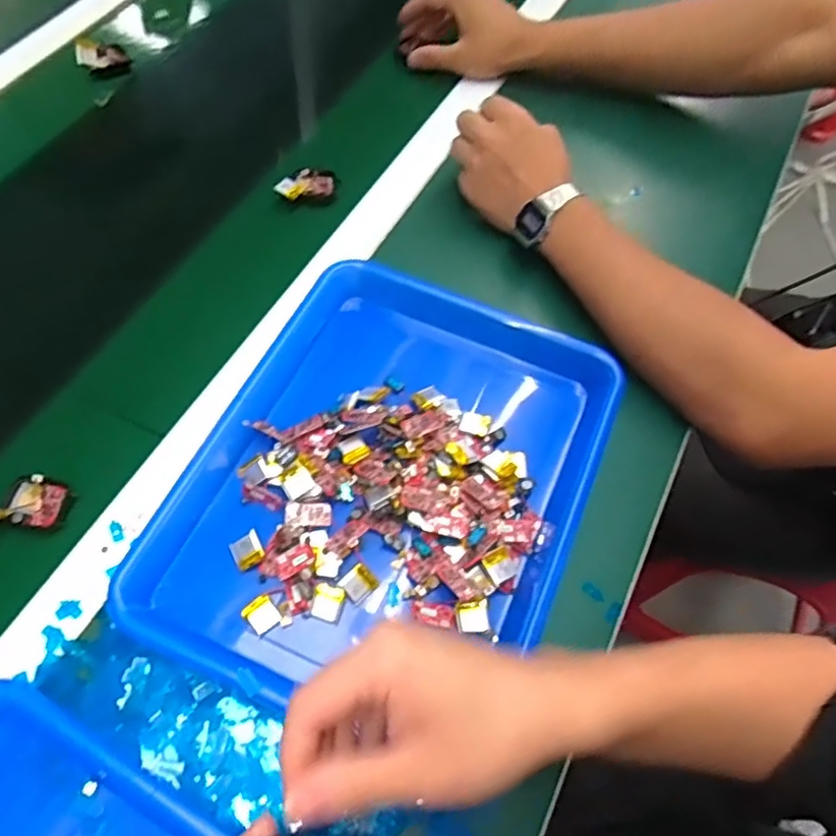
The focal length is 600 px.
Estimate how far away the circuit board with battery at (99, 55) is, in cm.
63.2
